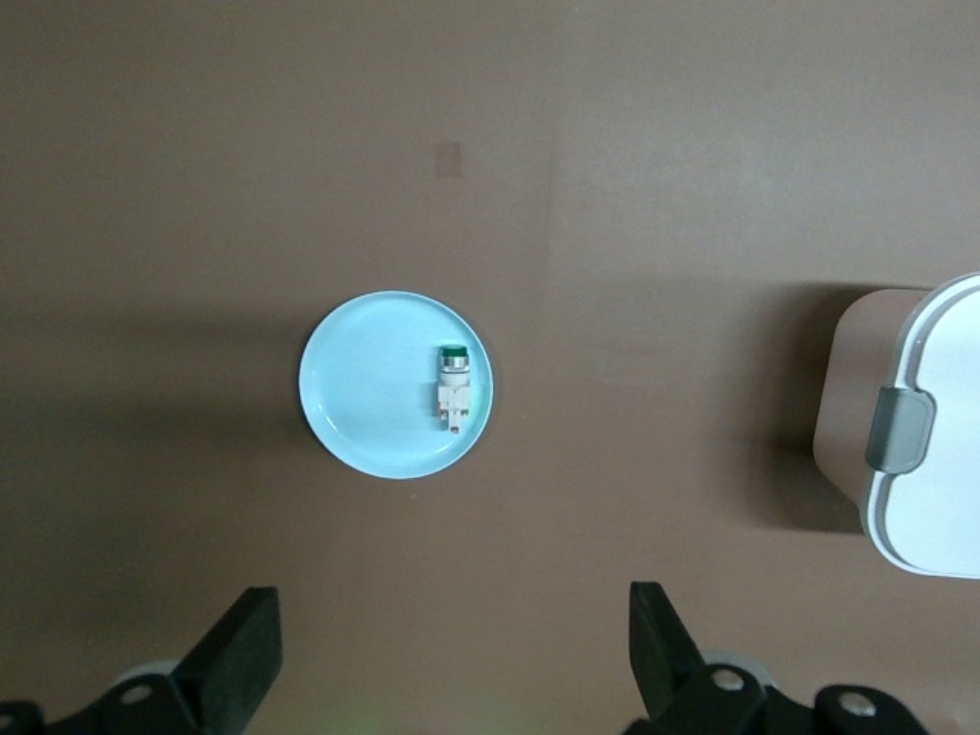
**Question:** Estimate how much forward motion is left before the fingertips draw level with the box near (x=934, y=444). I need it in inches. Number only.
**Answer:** 10.8

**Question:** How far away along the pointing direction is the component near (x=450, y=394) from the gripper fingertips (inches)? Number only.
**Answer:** 15.3

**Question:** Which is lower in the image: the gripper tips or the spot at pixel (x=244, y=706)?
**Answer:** the spot at pixel (x=244, y=706)

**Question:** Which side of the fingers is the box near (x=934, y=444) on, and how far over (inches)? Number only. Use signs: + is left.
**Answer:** -13.3

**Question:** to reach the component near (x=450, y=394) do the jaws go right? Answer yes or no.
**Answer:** no

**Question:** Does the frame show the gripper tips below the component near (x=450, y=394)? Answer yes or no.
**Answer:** yes

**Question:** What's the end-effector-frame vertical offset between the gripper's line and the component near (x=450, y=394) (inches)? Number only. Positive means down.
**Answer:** -0.4

